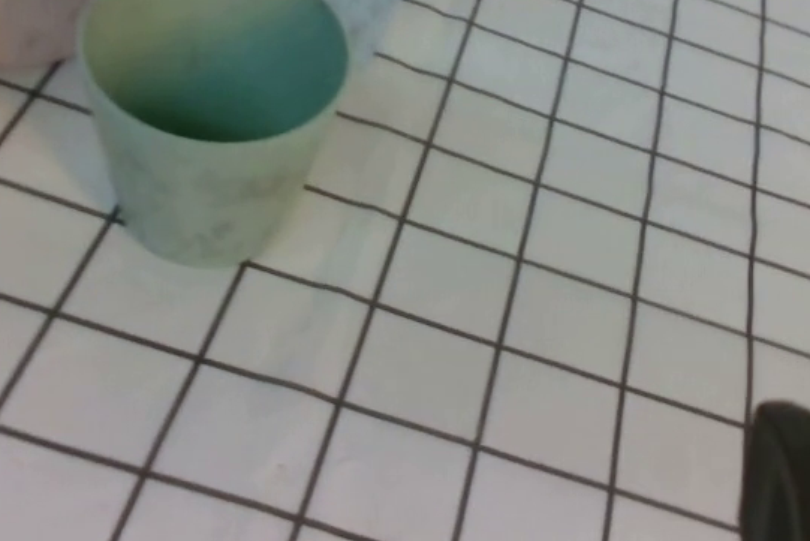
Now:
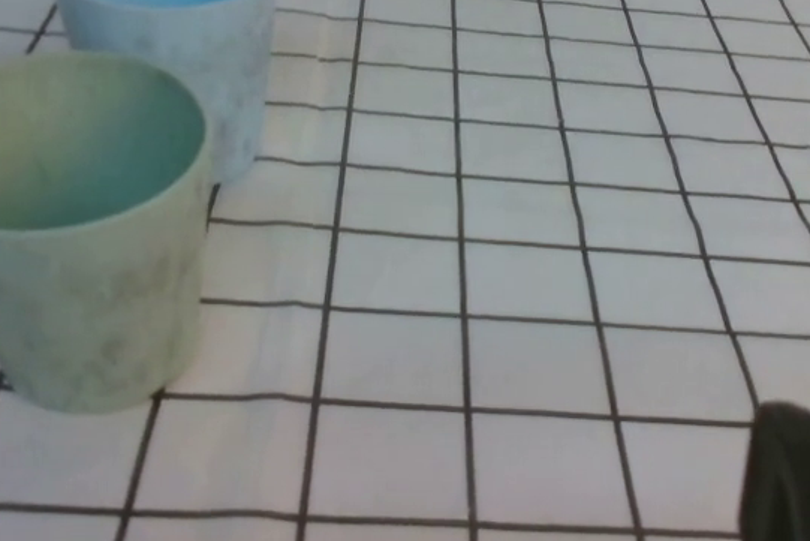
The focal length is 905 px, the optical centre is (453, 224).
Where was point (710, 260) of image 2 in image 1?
[755, 262]
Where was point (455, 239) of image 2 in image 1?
[532, 181]
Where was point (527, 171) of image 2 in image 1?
[616, 130]
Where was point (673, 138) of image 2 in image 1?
[763, 129]
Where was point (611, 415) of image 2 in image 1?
[620, 384]
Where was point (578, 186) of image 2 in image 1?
[659, 157]
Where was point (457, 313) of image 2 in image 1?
[514, 255]
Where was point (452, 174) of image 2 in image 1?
[547, 115]
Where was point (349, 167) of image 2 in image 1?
[455, 84]
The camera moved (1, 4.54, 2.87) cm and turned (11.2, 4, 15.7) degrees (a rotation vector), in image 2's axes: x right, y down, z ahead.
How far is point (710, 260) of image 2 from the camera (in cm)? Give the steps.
Same point in image 1: (755, 262)
Lens distortion: small
Corrected for the turn = (755, 262) rotated by (-11.2, -4, -15.7) degrees = (715, 362)
Shift in y = 362 - 260 = 102 px
Pixels from centre = 362 - 224 = 138 px
Depth = (focal length * move down - pixels from centre * move ahead) / shift = (905 * 4.54 - 138 * 2.87) / 102 = (4108.7 - 396.06) / 102 = 3712.64 / 102 = 36.4 cm
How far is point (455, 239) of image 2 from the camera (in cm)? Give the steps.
Same point in image 1: (532, 181)
Lens distortion: small
Corrected for the turn = (532, 181) rotated by (-11.2, -4, -15.7) degrees = (479, 345)
Shift in y = 345 - 239 = 106 px
Pixels from centre = 345 - 224 = 121 px
Depth = (focal length * move down - pixels from centre * move ahead) / shift = (905 * 4.54 - 121 * 2.87) / 106 = (4108.7 - 347.27) / 106 = 3761.43 / 106 = 35.5 cm
